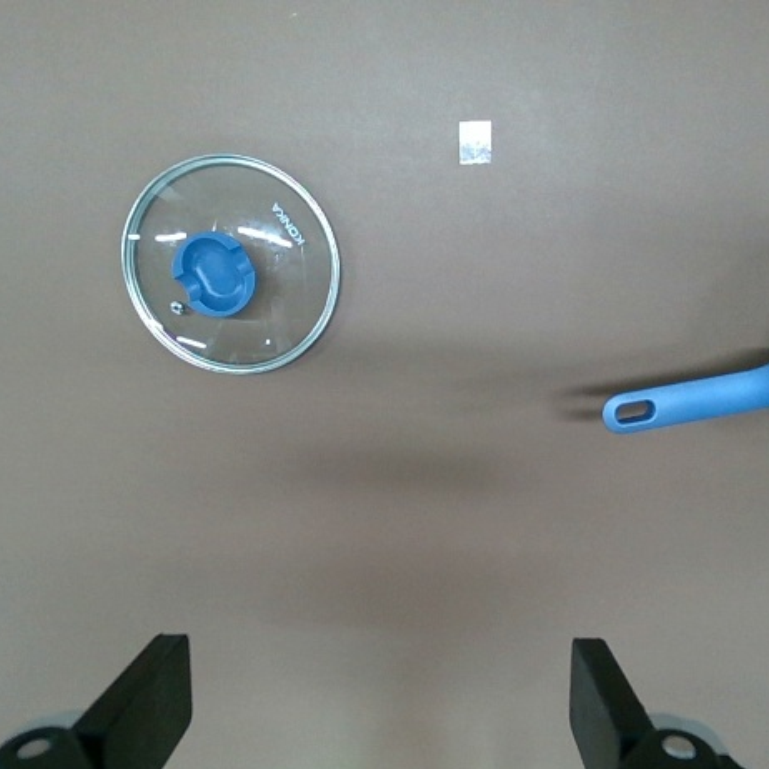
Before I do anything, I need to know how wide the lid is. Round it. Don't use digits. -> seventeen centimetres
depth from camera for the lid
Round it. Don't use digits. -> forty-seven centimetres
